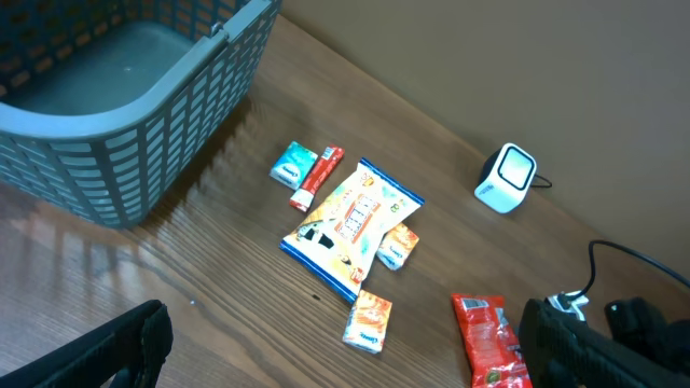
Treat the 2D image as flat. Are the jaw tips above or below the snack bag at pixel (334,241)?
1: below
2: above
1
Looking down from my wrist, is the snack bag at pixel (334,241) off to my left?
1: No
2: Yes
2
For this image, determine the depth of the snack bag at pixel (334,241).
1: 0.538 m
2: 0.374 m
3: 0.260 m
1
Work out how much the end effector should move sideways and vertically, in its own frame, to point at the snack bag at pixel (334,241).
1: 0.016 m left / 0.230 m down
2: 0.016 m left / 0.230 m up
1
